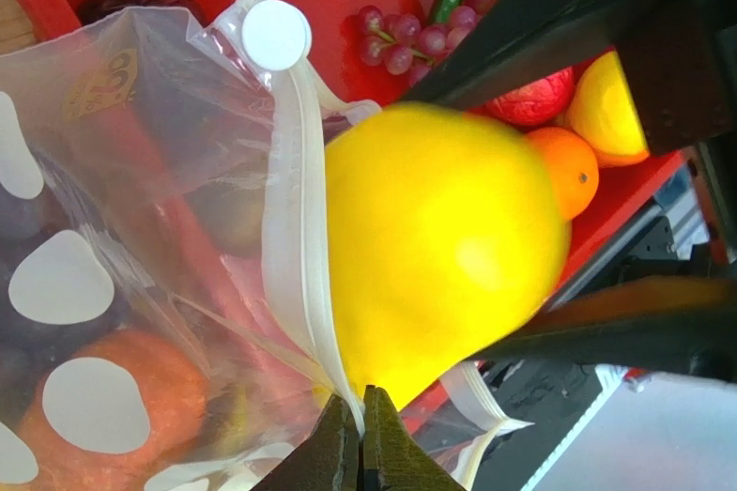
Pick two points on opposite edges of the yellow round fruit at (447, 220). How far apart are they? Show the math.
Physical span ≈ 6.4 cm
Edge pixels: (442, 109), (455, 363)
Span in the image = sqrt((455 - 442)^2 + (363 - 109)^2) = 254 px
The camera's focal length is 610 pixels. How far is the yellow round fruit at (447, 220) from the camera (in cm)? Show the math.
Depth = focal length * physical span / span in the image = 610 * 6.4 / 254 = 15.4 cm
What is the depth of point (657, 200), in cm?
63.9
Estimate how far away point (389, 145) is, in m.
0.15
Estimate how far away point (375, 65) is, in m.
0.40
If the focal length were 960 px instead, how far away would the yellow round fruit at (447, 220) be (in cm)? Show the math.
Depth = focal length * physical span / span in the image = 960 * 6.4 / 254 = 24.2 cm
